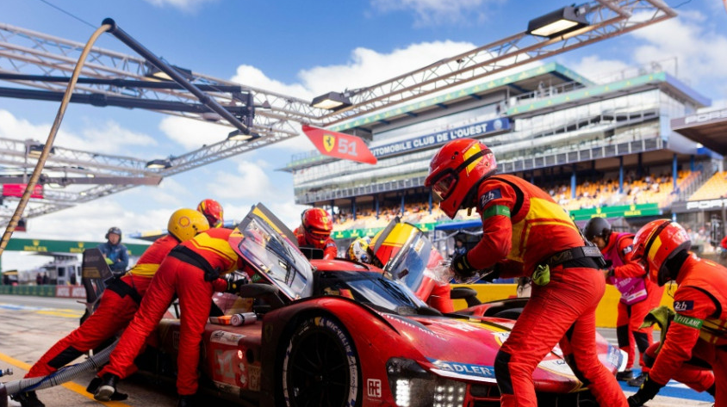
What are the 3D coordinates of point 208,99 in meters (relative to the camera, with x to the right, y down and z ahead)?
(-3.28, -2.21, 12.99)

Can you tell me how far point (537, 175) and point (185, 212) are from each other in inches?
1651

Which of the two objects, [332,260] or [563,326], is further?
[332,260]

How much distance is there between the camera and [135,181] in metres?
31.2

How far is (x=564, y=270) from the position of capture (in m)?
3.20

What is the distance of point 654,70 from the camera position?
38877 millimetres

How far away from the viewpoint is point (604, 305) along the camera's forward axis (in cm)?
1210

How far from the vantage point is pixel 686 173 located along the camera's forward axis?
3707 cm

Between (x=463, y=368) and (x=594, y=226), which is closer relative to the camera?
(x=463, y=368)

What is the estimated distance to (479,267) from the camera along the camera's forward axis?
3151 millimetres

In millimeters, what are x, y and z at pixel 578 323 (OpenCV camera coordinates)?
(1195, 670, 3390)

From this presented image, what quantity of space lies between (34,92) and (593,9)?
40.3 feet

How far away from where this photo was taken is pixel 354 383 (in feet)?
11.0

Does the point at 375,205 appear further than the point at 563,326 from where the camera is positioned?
Yes

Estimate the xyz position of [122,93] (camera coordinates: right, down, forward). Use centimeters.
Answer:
(-676, -310, 1721)

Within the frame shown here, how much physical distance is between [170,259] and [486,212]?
9.72 feet

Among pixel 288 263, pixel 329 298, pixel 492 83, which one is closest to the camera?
pixel 329 298

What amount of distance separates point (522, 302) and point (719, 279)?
1896mm

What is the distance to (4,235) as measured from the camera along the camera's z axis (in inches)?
154

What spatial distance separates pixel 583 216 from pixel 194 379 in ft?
93.9

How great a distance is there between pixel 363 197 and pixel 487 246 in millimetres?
55665

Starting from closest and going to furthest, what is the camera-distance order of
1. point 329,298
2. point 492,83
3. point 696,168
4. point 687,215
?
point 329,298, point 687,215, point 696,168, point 492,83

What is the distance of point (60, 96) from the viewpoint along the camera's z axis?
14.0 metres
